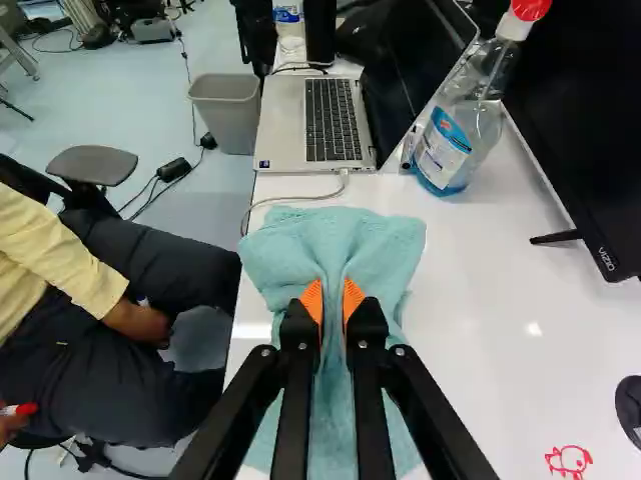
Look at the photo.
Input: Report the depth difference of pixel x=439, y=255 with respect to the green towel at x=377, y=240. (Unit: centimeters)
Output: about 14.2 centimetres
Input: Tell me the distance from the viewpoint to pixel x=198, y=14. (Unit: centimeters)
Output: about 268.6 centimetres
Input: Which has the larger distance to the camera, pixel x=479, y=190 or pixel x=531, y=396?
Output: pixel x=479, y=190
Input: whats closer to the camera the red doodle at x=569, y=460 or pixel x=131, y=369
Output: the red doodle at x=569, y=460
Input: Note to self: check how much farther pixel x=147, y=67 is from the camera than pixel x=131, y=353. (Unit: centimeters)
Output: about 161.9 centimetres
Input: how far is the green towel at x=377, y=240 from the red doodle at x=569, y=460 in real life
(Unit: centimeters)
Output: about 31.7 centimetres
